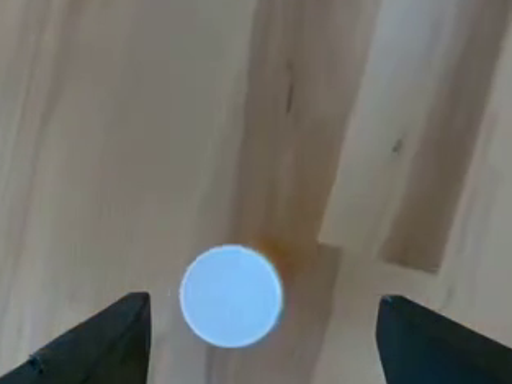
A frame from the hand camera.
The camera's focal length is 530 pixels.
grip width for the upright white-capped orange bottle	0.027 metres
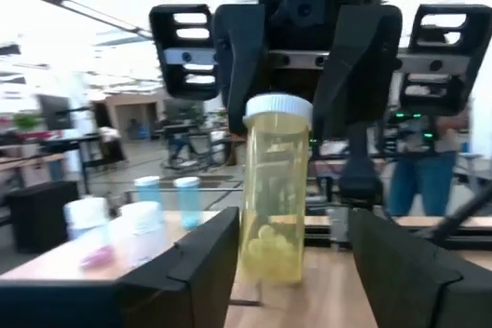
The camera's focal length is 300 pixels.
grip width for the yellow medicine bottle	0.021 metres
